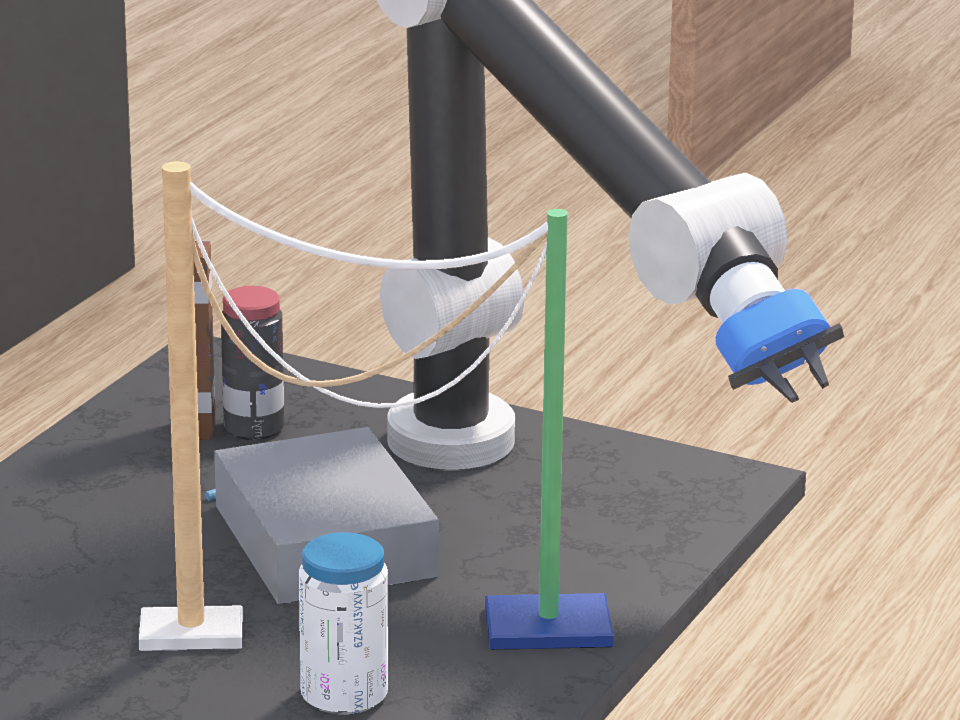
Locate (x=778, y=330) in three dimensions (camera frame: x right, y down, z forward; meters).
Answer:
(0.258, -0.025, 2.752)

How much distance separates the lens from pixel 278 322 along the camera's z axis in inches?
124.84

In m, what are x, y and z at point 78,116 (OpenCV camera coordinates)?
(-0.696, -0.422, 5.524)

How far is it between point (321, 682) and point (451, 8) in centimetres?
65.9

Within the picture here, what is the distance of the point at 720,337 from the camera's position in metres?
2.778

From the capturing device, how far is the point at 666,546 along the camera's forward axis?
3.020m

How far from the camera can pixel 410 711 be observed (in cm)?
274.6

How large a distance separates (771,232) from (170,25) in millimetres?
4307

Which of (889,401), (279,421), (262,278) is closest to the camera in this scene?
(279,421)

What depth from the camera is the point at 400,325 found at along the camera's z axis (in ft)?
10.276

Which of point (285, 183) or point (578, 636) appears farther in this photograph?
point (285, 183)

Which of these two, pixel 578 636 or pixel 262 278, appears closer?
pixel 578 636

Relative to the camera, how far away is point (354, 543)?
272.0cm

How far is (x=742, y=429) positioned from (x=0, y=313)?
4.190ft

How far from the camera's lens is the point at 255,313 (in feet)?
10.338

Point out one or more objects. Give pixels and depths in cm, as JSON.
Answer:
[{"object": "jar", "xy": [343, 623], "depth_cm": 269.5}]

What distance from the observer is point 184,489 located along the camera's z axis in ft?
9.133

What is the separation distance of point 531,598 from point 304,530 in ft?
0.710
